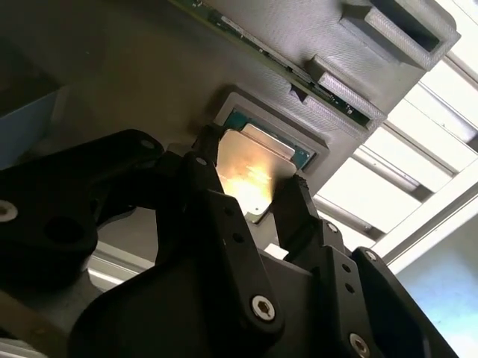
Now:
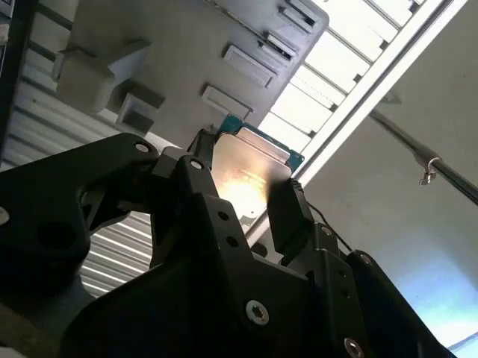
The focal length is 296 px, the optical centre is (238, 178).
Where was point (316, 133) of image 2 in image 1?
[384, 234]
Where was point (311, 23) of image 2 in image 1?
[429, 44]
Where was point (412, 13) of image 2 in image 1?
out of view
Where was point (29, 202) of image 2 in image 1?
on the gripper
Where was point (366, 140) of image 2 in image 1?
hidden
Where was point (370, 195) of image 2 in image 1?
hidden
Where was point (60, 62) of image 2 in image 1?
out of view
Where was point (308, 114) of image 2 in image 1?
[376, 206]
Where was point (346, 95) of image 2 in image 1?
[450, 174]
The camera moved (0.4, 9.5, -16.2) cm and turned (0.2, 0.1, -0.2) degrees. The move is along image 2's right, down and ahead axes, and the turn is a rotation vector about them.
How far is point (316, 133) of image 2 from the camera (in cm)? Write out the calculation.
Match in image 1: (384, 234)
Lens distortion: small
With the camera's turn undone = (384, 234) rotated by (-0.2, -0.1, 0.2) degrees = (383, 236)
Shift in y = 236 − 133 = 103 px
Pixels from centre = 236 − 178 = 58 px
Depth = (focal length × move down − pixels from centre × move ahead) ÷ shift = (296 × 9.5 − 58 × (-16.2)) ÷ 103 = (2812 − (-939.6)) ÷ 103 = 3751.6 ÷ 103 = 36.4 cm
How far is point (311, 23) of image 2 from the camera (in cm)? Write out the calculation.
Match in image 1: (429, 44)
Lens distortion: small
With the camera's turn undone = (429, 44) rotated by (-0.2, -0.1, 0.2) degrees = (428, 46)
Shift in x = 428 − 311 = 117 px
Pixels from centre = 428 − 238 = 190 px
Depth = (focal length × move right − pixels from centre × move ahead) ÷ shift = (296 × 0.4 − 190 × (-16.2)) ÷ 117 = (118.4 − (-3078)) ÷ 117 = 3196.4 ÷ 117 = 27.3 cm
